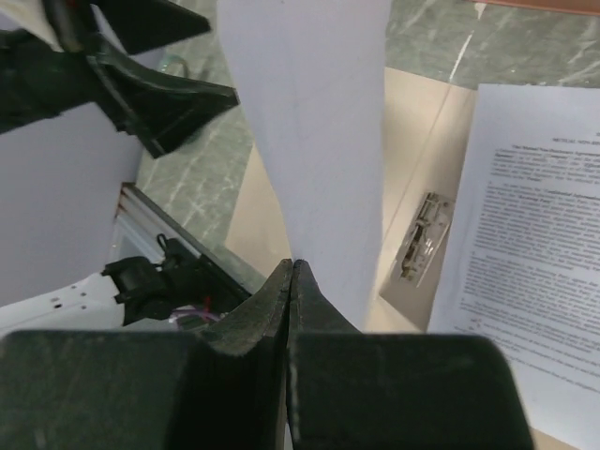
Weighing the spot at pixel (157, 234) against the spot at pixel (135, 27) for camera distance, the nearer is the spot at pixel (135, 27).
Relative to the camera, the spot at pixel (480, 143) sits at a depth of 347 millimeters.
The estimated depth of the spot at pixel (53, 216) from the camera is 682 millimeters.
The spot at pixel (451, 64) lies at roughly 360 millimeters from the camera.
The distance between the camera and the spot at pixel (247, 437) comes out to 61 millimeters.
